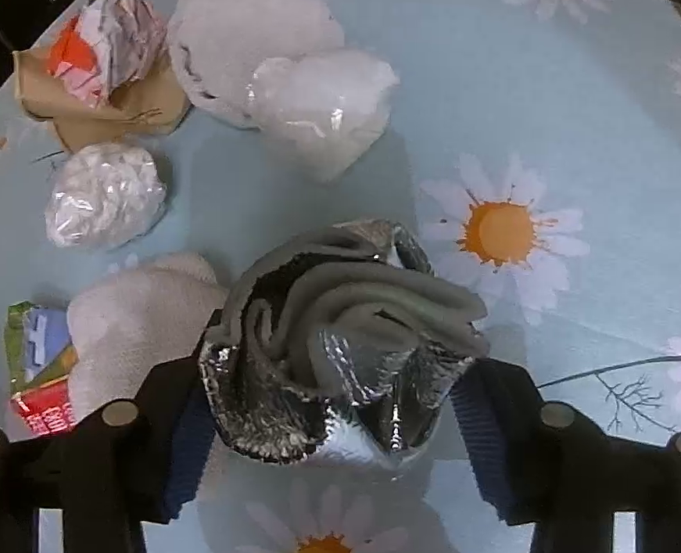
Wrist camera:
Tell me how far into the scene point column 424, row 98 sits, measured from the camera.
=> That's 19.9 cm.
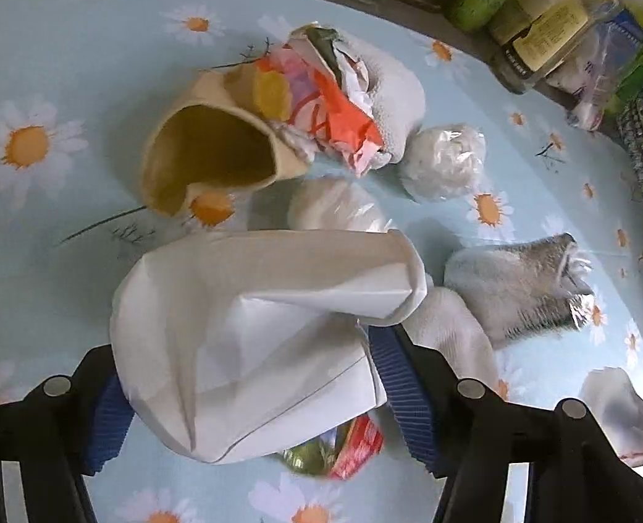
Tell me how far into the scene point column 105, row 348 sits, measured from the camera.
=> That's 9.0 cm.
